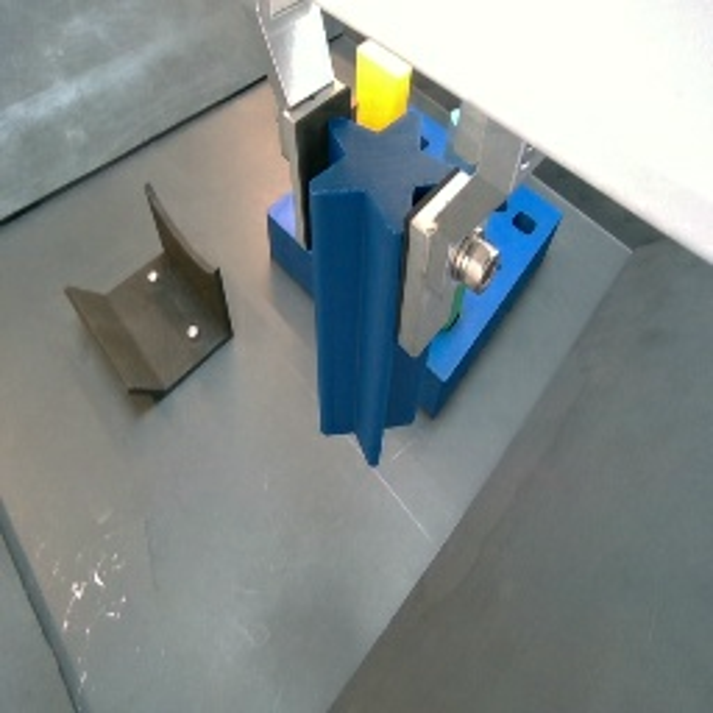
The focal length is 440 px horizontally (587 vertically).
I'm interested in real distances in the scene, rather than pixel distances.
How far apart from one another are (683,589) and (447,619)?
0.137 metres

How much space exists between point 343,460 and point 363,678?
5.23 inches

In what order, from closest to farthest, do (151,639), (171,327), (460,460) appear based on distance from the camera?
1. (151,639)
2. (460,460)
3. (171,327)

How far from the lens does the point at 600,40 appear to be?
6.1 cm

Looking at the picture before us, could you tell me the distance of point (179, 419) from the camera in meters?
0.399

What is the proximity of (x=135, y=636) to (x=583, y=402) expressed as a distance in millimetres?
389

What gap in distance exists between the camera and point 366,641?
0.326 m

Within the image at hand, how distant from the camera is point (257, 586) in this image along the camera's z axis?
0.340 m

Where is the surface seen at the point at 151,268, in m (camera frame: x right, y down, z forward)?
(-0.212, -0.071, 0.467)

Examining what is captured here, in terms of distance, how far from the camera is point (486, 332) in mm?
423

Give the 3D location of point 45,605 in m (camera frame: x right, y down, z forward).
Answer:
(-0.230, 0.142, 0.327)

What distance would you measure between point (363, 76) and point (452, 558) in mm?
338

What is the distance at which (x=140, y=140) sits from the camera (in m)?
0.563

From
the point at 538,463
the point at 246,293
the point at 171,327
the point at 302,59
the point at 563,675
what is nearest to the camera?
the point at 302,59

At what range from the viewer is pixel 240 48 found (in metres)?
0.628

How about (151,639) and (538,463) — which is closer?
(151,639)

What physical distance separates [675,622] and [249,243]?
444mm

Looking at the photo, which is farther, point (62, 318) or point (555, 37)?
point (62, 318)

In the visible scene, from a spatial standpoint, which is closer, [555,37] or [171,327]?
[555,37]

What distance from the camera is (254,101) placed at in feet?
2.044

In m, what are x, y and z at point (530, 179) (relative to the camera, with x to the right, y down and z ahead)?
(0.242, -0.176, 0.574)

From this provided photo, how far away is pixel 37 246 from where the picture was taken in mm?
485

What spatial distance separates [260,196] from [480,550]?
39.2 centimetres
